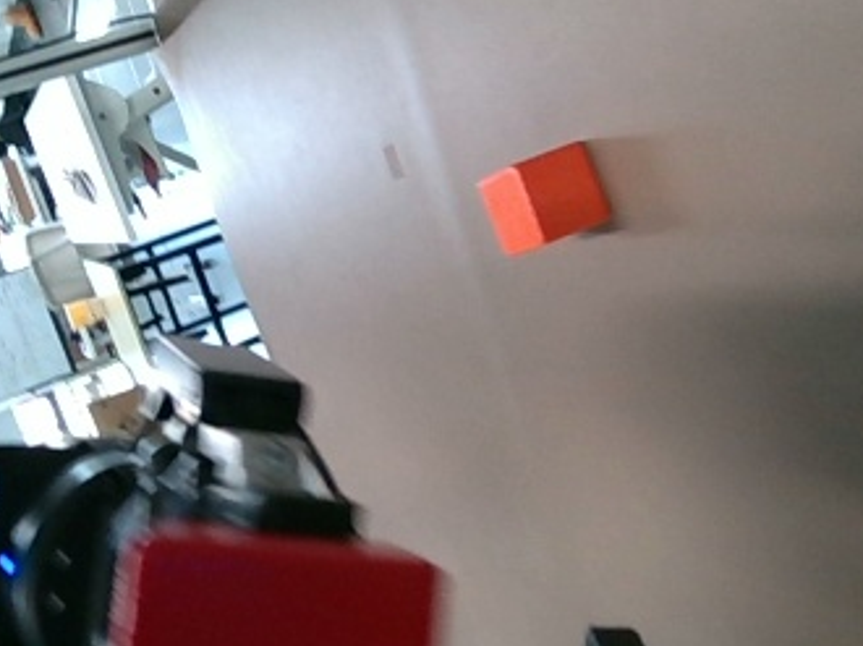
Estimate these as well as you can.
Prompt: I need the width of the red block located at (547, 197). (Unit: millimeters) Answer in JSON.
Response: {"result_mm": 46}

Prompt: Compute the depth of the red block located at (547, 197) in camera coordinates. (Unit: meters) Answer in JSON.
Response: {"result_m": 0.574}

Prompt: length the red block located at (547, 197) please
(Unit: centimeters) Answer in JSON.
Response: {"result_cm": 6.6}

